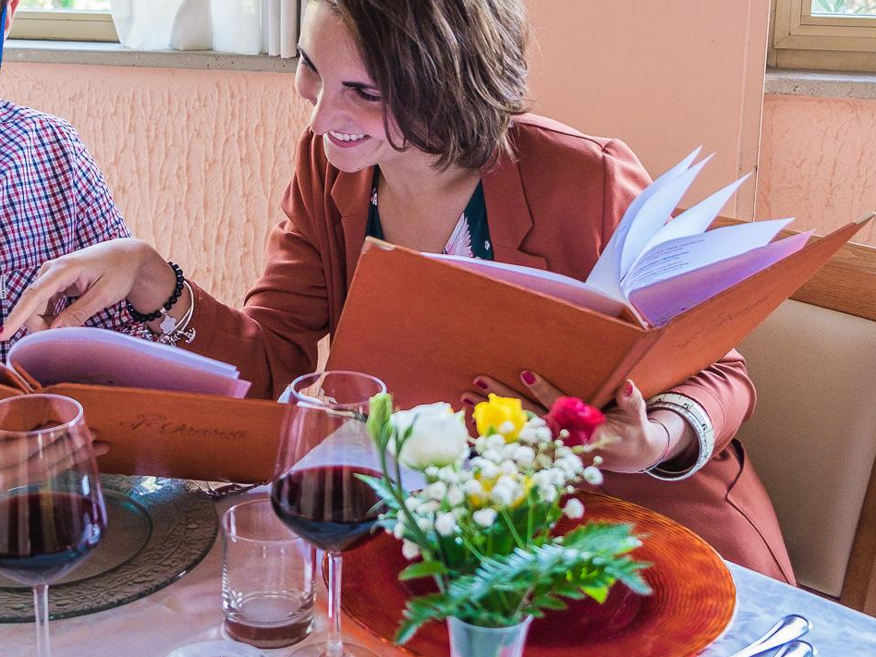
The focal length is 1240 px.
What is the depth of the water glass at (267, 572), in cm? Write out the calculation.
Edges: (267, 496), (269, 648)
Real span: about 11.6 cm
Span in pixels = sqrt((269 - 267)^2 + (648 - 496)^2) = 152 px
Distance = focal length * real span / span in pixels = 1240 * 11.6 / 152 = 94.6 cm
